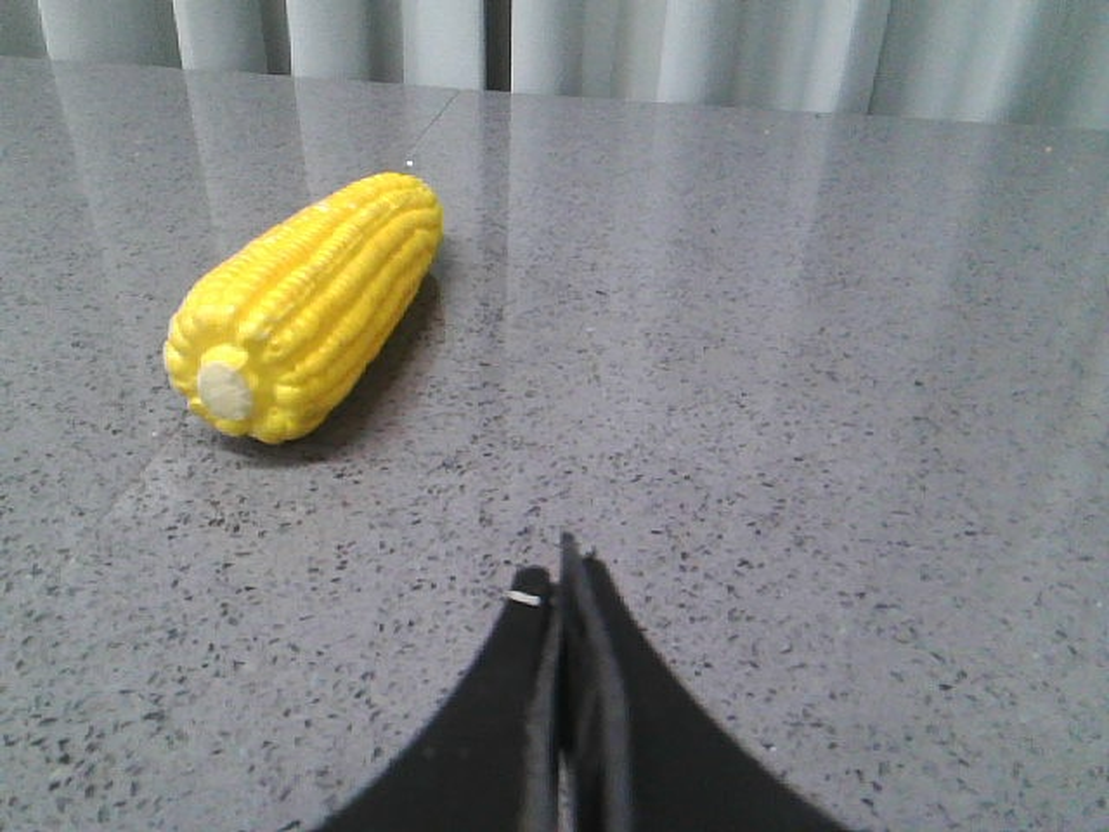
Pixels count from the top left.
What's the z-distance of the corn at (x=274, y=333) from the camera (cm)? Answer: 22cm or so.
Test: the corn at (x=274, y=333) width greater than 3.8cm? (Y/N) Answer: Y.
